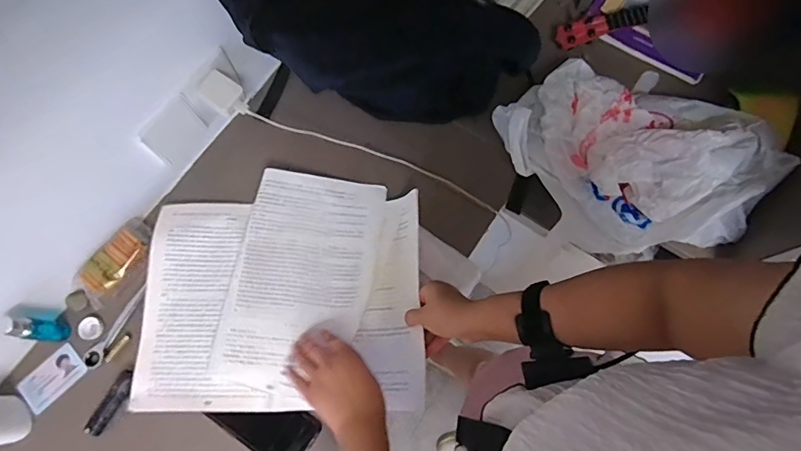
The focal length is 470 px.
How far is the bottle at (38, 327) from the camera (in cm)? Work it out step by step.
Edges: (5, 332), (71, 329)
Physical span ≈ 9.0 cm
Span in pixels = √((71 - 5)² + (332 - 329)²) = 66 px
Depth = focal length · physical span / span in pixels = 470 · 9.0 / 66 = 64.1 cm
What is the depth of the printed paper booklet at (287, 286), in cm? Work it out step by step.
Edges: (144, 295), (418, 295)
Physical span ≈ 38.9 cm
Span in pixels = 418 - 144 = 274 px
Depth = focal length · physical span / span in pixels = 470 · 38.9 / 274 = 66.7 cm
